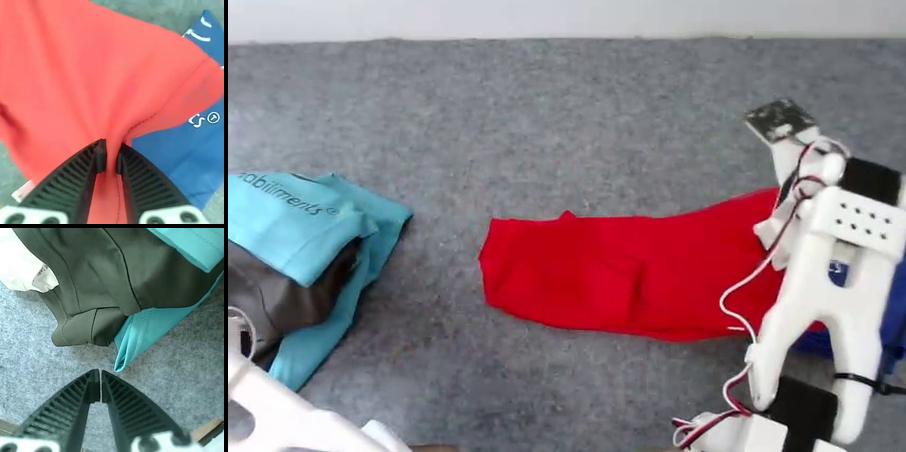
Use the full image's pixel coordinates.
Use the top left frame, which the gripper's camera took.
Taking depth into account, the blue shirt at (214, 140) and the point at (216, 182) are 41 mm apart.
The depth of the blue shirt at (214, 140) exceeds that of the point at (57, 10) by 39 mm.
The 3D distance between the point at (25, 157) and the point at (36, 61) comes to 87 mm.
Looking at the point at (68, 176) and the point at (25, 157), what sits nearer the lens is the point at (68, 176).
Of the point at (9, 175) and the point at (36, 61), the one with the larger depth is the point at (9, 175).
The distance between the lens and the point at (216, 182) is 208 mm.
